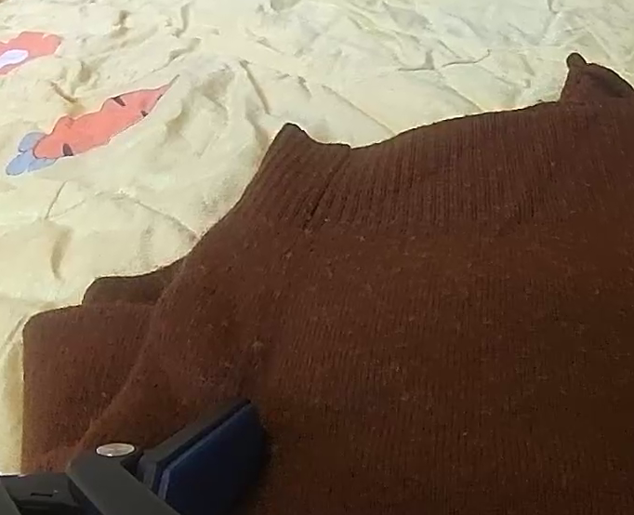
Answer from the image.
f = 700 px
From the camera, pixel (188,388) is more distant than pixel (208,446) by four centimetres.
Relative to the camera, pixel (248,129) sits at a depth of twenty-nine centimetres.
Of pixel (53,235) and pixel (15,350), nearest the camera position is pixel (15,350).
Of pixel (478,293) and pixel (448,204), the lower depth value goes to pixel (478,293).
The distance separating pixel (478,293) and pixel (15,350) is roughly fourteen centimetres.
